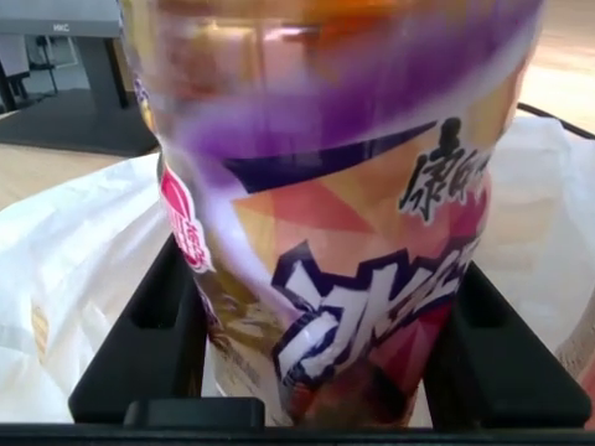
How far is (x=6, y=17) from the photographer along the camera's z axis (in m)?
0.419

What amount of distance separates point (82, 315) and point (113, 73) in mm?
391

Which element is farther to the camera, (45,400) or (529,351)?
(45,400)

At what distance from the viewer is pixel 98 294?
15.2 centimetres

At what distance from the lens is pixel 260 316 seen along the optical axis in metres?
0.072

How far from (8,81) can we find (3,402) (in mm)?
968

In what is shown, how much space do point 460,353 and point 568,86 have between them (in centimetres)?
37.7

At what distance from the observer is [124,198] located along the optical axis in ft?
0.517

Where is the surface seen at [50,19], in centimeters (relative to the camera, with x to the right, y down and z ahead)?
(-25.9, -21.3, 40.6)

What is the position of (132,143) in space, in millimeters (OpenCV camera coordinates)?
(-166, -80, 396)

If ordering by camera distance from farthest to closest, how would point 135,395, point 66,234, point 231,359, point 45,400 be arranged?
point 66,234 → point 45,400 → point 231,359 → point 135,395

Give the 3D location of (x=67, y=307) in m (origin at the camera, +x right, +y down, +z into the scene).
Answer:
(-0.084, 0.031, 0.142)

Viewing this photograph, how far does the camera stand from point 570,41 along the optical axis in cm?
34.5

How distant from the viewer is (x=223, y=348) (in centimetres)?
8.7

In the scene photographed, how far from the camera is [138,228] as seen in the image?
16.1 cm

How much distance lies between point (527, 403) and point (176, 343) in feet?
0.198

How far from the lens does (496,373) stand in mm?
71

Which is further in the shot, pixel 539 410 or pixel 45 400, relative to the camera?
pixel 45 400

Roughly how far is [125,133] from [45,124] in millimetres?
114

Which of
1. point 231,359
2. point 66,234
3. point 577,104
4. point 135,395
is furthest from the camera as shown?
point 577,104

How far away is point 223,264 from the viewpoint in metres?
0.068

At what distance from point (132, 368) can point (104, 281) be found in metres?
0.096
